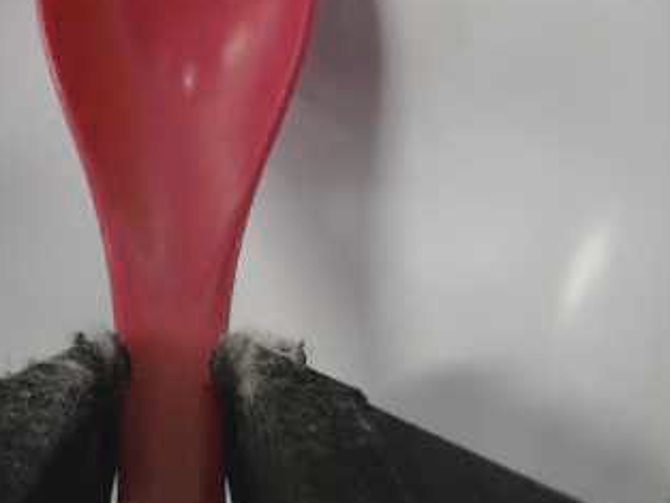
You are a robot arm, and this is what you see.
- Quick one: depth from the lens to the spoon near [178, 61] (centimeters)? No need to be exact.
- Roughly 18 cm from the viewpoint.
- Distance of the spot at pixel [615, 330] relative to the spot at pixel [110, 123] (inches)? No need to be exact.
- The distance is about 3 in.
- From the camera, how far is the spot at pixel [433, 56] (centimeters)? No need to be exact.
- It's 20 cm away.
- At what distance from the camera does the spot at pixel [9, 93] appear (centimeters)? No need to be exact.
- The depth is 21 cm.
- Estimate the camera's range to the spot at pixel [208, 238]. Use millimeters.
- It's roughly 173 mm from the lens.
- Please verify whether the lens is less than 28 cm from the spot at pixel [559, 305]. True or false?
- true
